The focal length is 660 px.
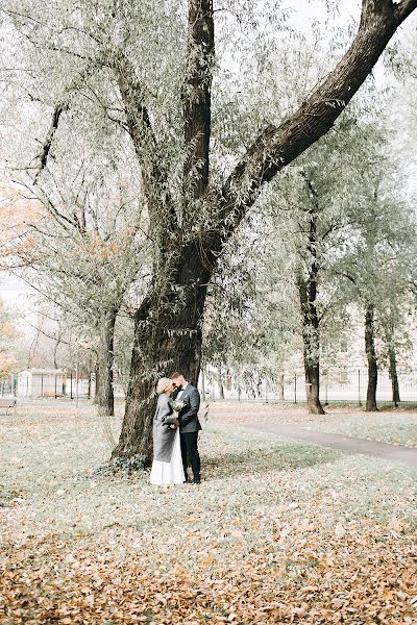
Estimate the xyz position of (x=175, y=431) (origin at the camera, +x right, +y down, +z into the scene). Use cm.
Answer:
(-53, 193, 1071)

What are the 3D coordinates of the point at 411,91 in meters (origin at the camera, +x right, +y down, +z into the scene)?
(7.78, -8.50, 25.44)

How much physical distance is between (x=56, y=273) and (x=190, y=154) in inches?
298

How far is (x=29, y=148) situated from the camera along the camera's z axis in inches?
799

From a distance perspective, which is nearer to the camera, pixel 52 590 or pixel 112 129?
pixel 52 590

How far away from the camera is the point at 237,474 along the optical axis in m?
11.4

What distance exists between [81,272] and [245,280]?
16.7 feet

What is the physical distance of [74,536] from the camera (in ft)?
24.2

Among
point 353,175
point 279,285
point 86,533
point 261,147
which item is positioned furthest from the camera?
point 353,175

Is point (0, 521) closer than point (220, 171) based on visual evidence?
Yes

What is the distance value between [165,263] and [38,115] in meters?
6.80

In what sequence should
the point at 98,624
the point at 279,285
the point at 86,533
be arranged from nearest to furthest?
the point at 98,624 → the point at 86,533 → the point at 279,285

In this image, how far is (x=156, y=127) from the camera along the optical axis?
435 inches

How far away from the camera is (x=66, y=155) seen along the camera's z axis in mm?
13805

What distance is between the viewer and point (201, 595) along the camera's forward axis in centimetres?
543

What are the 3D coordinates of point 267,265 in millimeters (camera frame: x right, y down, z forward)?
(1022, -823, 11500)

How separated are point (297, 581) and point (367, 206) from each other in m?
23.0

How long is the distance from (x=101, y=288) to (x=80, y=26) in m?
4.62

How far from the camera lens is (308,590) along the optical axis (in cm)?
545

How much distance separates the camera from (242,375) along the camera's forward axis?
11898mm

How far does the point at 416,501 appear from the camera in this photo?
28.3 feet

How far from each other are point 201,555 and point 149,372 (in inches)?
195

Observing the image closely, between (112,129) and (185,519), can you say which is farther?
(112,129)
